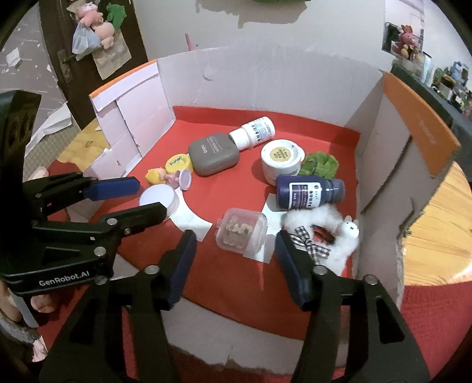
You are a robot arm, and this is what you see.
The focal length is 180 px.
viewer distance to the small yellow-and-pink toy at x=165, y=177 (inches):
6.7
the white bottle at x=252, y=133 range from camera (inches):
7.4
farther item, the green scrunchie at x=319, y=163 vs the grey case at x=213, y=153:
grey case
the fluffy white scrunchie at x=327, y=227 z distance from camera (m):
0.121
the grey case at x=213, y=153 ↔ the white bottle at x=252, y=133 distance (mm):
48
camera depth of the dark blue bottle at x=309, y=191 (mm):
130
